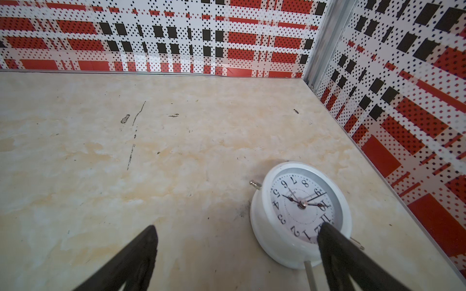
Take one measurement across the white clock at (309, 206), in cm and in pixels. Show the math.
Actual size ~ 9.2 cm
Edge pixels: (257, 241), (338, 187)
Size in the image = sqrt((338 - 257)**2 + (241 - 187)**2) = 97 px
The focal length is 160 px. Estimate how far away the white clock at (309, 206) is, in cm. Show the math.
Distance = focal length * actual size / size in the image = 160 * 9.2 / 97 = 15.2 cm
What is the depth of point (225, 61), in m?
0.43
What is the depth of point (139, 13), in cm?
35.0
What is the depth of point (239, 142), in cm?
25.6
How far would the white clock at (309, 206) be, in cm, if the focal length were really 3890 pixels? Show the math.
Distance = focal length * actual size / size in the image = 3890 * 9.2 / 97 = 368.9 cm
